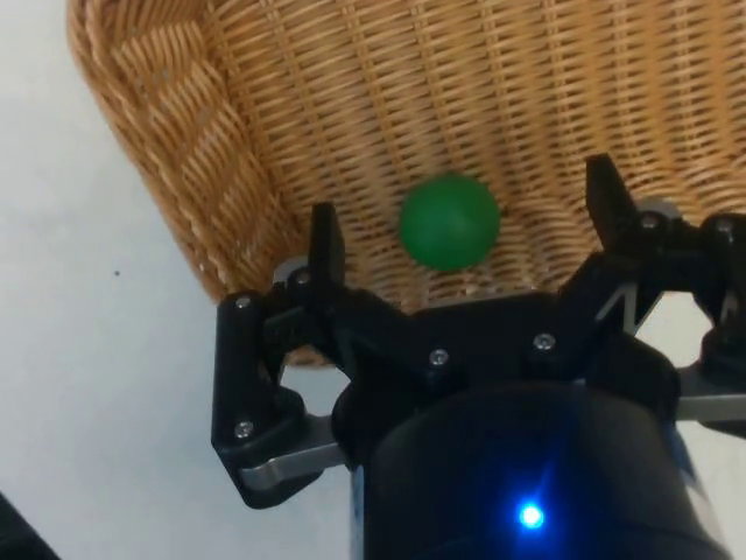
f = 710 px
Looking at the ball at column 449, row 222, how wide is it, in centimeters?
4.4
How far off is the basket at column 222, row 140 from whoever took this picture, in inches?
11.9
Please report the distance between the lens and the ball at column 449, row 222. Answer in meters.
0.303
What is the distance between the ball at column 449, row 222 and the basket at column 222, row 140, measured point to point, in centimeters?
10.3
